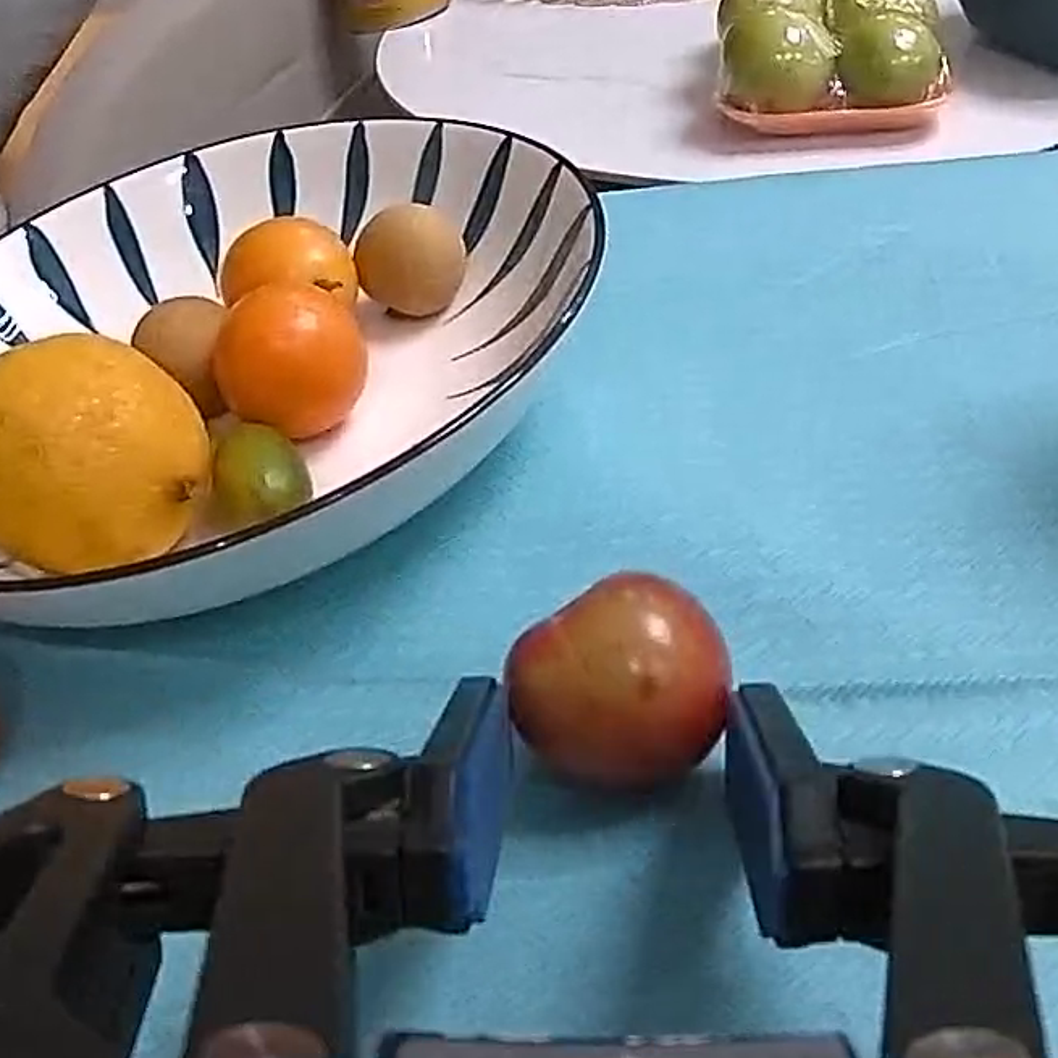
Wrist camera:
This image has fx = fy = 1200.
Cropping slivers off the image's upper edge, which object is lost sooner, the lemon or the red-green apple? the lemon
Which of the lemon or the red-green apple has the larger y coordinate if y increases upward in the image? the lemon
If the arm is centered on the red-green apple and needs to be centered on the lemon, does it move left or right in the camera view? left
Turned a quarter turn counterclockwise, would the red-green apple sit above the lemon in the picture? yes
